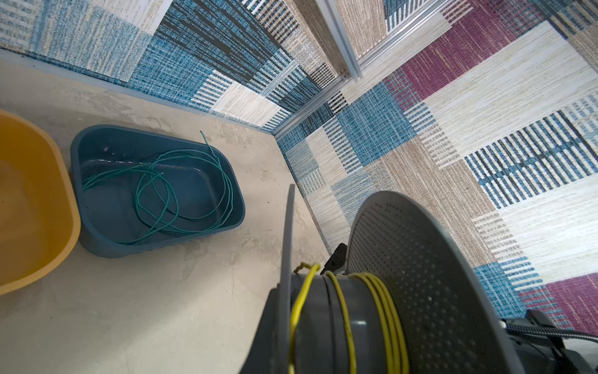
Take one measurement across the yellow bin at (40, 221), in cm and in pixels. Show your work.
Physical span ≈ 14.1 cm
Edges: (40, 129), (40, 278)
Apparent span = 278 − 129 = 149 px
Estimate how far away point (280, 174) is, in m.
0.759
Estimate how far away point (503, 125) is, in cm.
57.6
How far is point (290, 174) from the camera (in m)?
0.827
